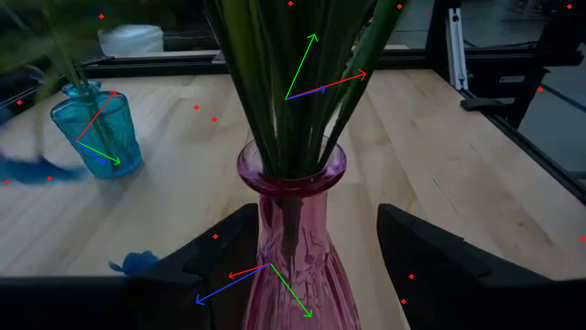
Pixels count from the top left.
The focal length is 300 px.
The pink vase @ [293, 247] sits 11cm from the camera.
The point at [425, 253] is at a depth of 7cm.
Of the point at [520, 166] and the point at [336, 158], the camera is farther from the point at [520, 166].
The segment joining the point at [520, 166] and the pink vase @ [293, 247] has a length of 33cm.
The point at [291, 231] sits 11cm from the camera.
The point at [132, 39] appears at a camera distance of 201cm.
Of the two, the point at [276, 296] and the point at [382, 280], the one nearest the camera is the point at [276, 296].
